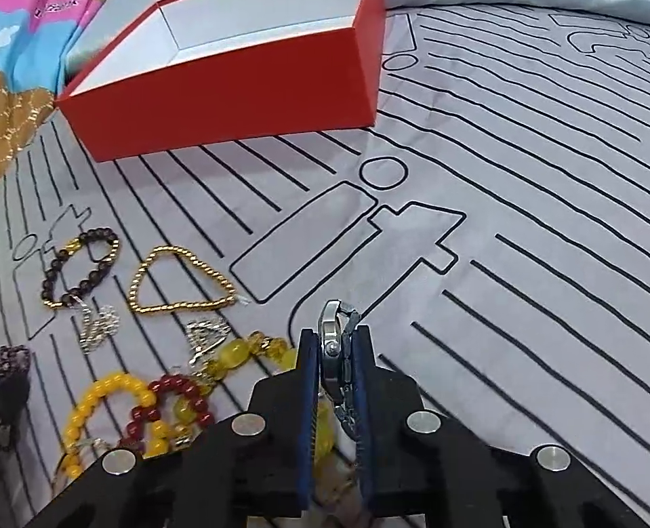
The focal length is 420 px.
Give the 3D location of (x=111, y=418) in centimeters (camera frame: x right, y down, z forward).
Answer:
(-10.0, 7.4, 17.0)

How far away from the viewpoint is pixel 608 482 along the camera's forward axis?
0.350 ft

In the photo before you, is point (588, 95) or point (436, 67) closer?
point (588, 95)

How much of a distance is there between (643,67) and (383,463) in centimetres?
32.4

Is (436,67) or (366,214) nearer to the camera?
(366,214)

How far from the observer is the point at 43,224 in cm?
27.0

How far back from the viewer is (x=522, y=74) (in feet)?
0.773

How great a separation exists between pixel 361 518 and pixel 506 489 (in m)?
0.082

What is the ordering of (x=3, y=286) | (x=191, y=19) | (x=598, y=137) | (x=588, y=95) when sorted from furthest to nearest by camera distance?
(x=191, y=19)
(x=3, y=286)
(x=588, y=95)
(x=598, y=137)

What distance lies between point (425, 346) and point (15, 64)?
0.624 m

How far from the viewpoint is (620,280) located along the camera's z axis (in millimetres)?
145

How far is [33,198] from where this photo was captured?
0.972 ft

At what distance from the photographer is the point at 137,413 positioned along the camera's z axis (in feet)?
0.539

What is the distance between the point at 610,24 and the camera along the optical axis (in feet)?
0.862

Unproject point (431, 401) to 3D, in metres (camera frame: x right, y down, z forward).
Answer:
(0.038, 0.051, 0.145)

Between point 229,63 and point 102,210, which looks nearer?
point 229,63

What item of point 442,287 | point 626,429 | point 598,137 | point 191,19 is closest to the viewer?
point 626,429

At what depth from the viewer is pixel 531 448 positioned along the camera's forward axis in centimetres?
12.4

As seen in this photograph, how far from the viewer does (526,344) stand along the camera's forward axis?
145 millimetres

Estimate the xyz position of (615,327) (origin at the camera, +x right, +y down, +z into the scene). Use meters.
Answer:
(0.114, 0.027, 0.136)

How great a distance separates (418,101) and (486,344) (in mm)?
160

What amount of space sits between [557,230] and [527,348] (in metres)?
0.060

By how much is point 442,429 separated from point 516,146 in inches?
6.89
